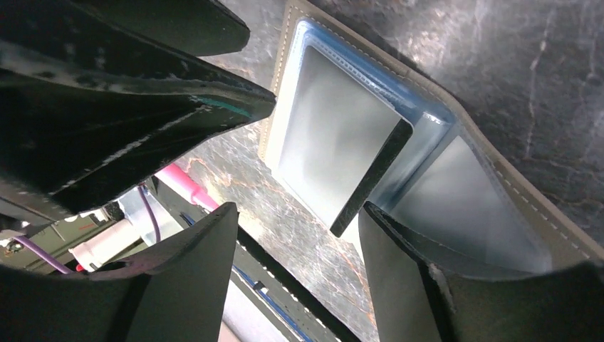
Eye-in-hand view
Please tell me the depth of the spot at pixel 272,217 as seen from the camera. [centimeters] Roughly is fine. approximately 25 cm
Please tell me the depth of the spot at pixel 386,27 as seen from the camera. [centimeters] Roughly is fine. approximately 11 cm
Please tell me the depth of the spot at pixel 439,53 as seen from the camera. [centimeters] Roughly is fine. approximately 10 cm
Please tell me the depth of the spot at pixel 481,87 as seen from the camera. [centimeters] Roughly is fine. approximately 10 cm
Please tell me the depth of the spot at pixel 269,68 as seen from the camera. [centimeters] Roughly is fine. approximately 16 cm
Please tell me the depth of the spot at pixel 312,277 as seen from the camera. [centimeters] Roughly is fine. approximately 25 cm
